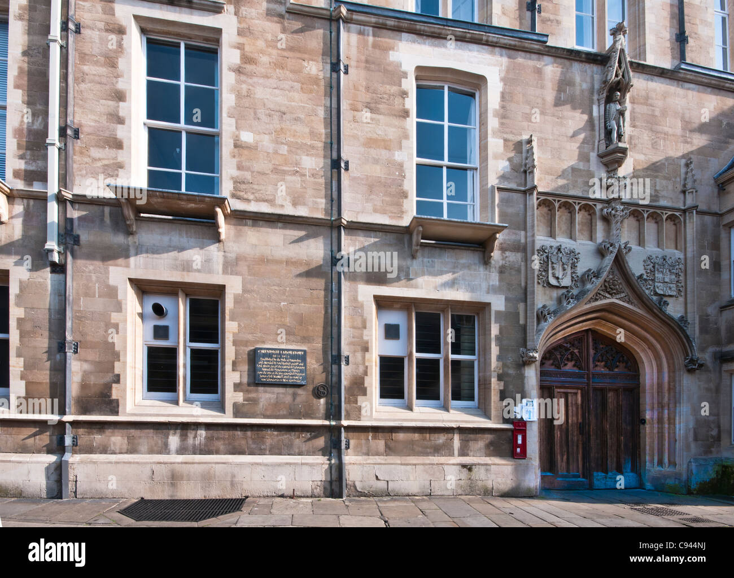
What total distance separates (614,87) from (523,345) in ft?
18.9

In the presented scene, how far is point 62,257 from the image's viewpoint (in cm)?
781

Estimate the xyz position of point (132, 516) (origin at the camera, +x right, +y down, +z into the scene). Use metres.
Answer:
(-3.30, 3.20, 6.72)

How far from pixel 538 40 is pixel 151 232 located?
846 cm

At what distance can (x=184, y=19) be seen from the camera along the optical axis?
336 inches

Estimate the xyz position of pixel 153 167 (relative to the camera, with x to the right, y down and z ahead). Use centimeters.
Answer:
(-385, -218, 860)

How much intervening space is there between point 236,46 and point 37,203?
4346 millimetres

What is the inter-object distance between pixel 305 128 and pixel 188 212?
2627mm

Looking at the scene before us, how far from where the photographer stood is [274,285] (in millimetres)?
8461

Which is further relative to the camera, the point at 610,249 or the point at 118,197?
the point at 610,249

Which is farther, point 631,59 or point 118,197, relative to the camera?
point 631,59

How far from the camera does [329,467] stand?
820cm

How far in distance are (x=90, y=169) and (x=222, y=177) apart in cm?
215

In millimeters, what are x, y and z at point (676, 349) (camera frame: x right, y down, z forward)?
(6503, 1265, 10039)

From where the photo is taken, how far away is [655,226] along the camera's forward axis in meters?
10.3

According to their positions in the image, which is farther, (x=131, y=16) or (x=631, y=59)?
(x=631, y=59)

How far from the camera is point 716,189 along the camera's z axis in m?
10.6

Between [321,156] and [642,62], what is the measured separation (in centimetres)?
738

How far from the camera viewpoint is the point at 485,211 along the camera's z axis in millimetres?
9547

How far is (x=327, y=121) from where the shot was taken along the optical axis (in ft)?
29.2

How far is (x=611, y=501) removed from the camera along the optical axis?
344 inches
